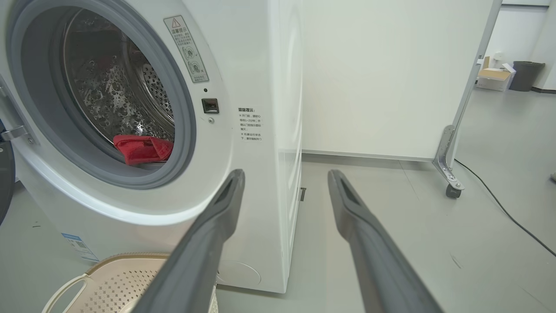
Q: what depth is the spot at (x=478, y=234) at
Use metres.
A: ~0.625 metres
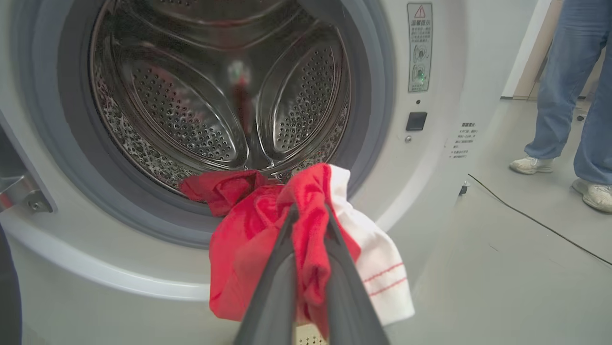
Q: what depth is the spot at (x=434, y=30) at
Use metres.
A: ~0.204 metres
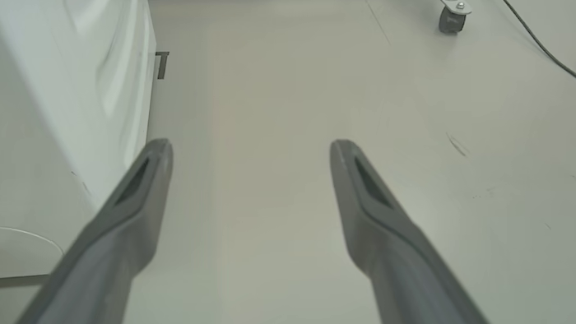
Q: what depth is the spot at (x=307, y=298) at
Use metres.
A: ~0.442 metres
